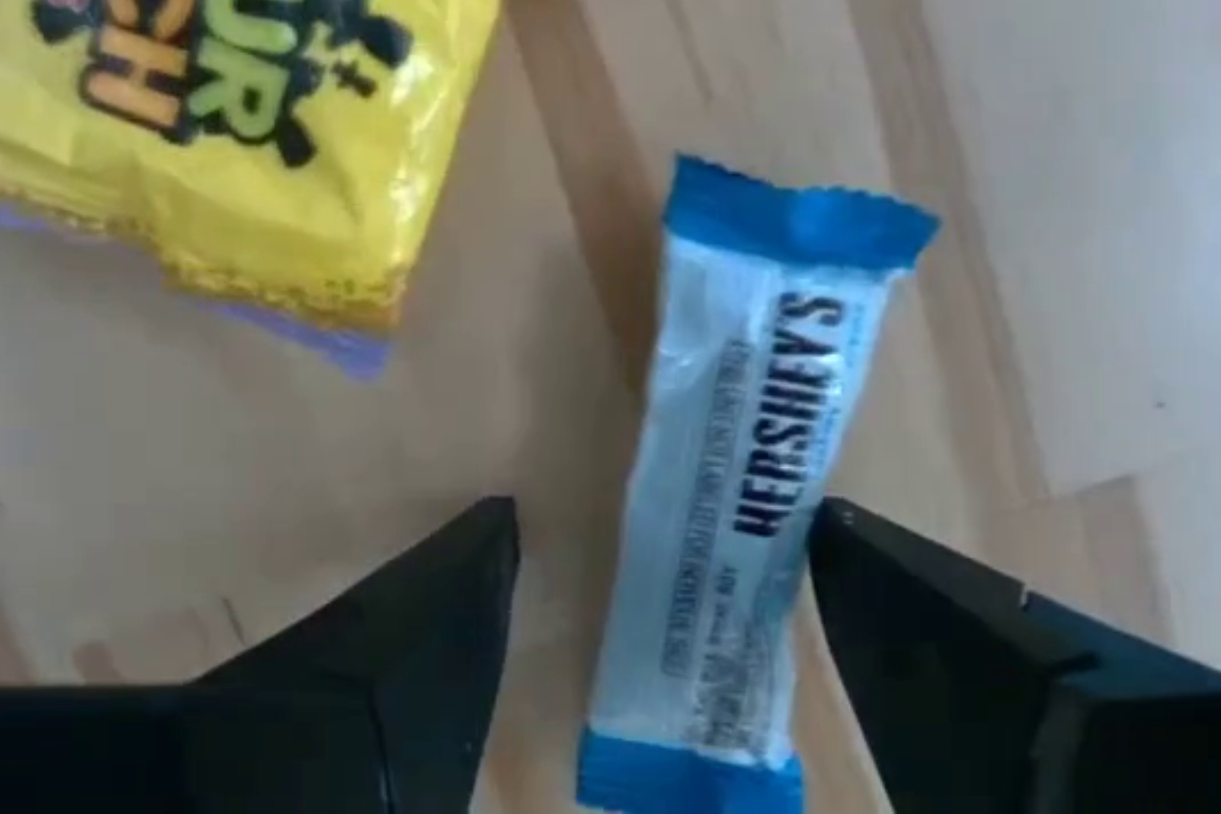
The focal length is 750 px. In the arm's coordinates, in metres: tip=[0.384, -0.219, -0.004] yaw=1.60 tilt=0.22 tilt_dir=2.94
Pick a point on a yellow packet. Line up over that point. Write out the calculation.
Yellow packet: at (197, 117)
Going straight down, the gripper lands at: (672, 529)
Gap right in the image ≈ -0.054 m
Gap up in the image ≈ 0.052 m
Image right, in the arm's axes = (cos(yaw), sin(yaw)) = (cos(1.60), sin(1.60)) = (-0.029, 1.000)
Image up, in the arm's axes = (-sin(yaw), cos(yaw)) = (-1.000, -0.029)
Move = gap right · image right + gap up · image up = -0.054 · (-0.029, 1.000) + 0.052 · (-1.000, -0.029) = (-0.050, -0.056) m
Goal = tip + move = (0.384, -0.219) + (-0.050, -0.056) = (0.334, -0.275) m
Length of the move = √((-0.050)² + (-0.056)²) = 0.075 m
Already lined up (within 0.02 m)? 0.075 ≥ 0.02, so no
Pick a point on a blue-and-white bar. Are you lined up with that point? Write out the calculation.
Blue-and-white bar: at (744, 469)
Going straight down, the gripper lands at: (672, 529)
Gap right in the image ≈ 0.007 m
Gap up in the image ≈ 0.012 m
Image right, in the arm's axes = (cos(yaw), sin(yaw)) = (cos(1.60), sin(1.60)) = (-0.029, 1.000)
Image up, in the arm's axes = (-sin(yaw), cos(yaw)) = (-1.000, -0.029)
Move = gap right · image right + gap up · image up = 0.007 · (-0.029, 1.000) + 0.012 · (-1.000, -0.029) = (-0.012, 0.007) m
Goal = tip + move = (0.384, -0.219) + (-0.012, 0.007) = (0.372, -0.212) m
Length of the move = √((-0.012)² + 0.007²) = 0.014 m
Lined up (within 0.02 m)? 0.014 < 0.02, so yes
